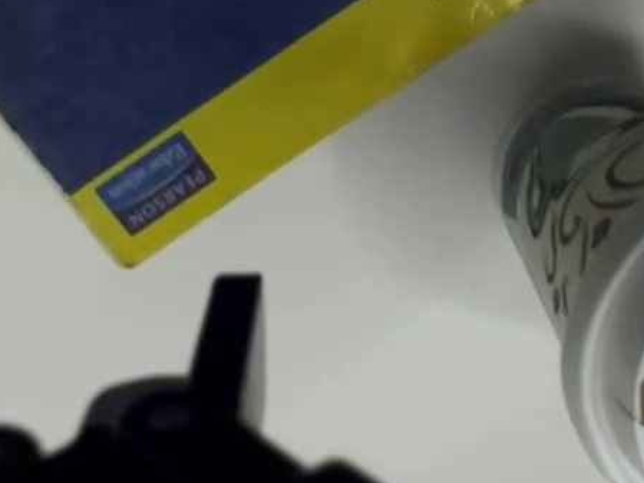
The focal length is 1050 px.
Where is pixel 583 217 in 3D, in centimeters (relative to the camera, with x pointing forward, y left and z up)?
(23.6, -5.9, 0.6)

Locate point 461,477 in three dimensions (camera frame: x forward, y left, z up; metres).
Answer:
(0.360, -0.047, -0.080)

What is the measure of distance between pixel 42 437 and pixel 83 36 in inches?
5.80

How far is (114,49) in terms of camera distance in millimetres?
240

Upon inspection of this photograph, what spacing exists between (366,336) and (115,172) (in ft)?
0.365

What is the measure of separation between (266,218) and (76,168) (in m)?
0.074

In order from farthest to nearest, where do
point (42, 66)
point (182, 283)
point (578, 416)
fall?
1. point (182, 283)
2. point (42, 66)
3. point (578, 416)

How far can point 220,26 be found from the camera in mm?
241

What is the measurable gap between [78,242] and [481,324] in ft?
0.417

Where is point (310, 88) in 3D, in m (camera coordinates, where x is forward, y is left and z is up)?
(0.251, 0.003, 0.037)

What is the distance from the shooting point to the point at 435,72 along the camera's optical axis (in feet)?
0.978

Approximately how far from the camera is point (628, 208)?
21.4 cm

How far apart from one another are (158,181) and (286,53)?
0.144ft

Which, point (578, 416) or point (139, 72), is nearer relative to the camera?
point (578, 416)

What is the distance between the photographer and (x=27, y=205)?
30.0 cm

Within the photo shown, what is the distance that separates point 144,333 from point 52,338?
2.7 centimetres

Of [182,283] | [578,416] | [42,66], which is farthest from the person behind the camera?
[182,283]

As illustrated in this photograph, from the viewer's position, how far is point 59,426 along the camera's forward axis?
1.089 feet

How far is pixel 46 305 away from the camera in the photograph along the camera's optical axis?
31.3 centimetres

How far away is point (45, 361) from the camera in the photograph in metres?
0.321

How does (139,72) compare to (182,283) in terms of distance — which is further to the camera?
(182,283)

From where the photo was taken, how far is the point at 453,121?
305 millimetres
